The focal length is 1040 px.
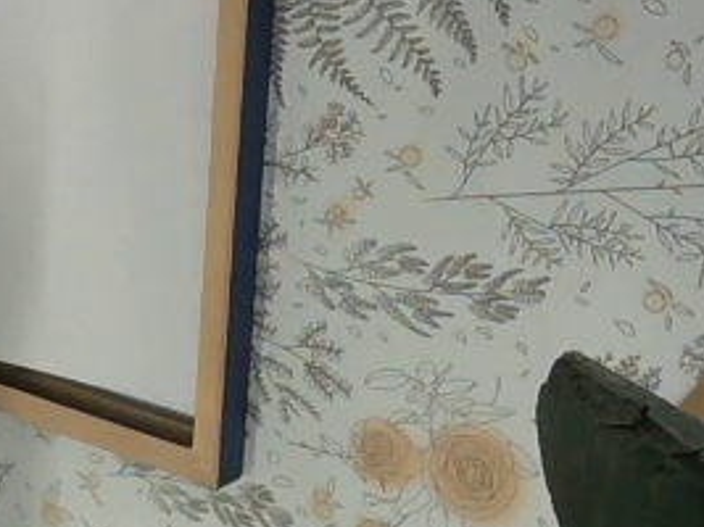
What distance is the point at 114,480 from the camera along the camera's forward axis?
51.7 centimetres

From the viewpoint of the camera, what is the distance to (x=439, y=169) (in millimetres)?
407

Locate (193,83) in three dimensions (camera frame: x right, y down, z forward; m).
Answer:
(-0.072, -0.082, 0.462)

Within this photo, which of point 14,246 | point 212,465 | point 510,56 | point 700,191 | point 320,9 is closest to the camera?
point 700,191

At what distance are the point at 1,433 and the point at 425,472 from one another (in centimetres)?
26.0

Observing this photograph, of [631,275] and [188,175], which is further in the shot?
[188,175]

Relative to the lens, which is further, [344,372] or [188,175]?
[188,175]

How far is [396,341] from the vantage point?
1.396ft

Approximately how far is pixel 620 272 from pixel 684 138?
51mm

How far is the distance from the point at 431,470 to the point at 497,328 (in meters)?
0.067

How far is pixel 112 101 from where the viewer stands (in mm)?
488

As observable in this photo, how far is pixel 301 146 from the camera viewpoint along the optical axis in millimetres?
438

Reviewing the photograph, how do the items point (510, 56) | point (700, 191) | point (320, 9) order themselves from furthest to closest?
1. point (320, 9)
2. point (510, 56)
3. point (700, 191)

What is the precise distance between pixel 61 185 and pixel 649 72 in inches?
11.43

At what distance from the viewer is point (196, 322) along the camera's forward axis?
477 mm

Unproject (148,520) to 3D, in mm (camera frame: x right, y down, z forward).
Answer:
(-102, 128, 509)

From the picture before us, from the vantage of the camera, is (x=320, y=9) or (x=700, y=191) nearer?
(x=700, y=191)

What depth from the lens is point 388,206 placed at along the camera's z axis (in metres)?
0.420

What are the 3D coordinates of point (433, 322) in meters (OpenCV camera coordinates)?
(0.032, 0.023, 0.416)

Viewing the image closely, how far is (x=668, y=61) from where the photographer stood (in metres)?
0.359

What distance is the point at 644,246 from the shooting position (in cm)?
37.1

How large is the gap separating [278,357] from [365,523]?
80 millimetres

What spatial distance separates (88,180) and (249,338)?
0.120 metres
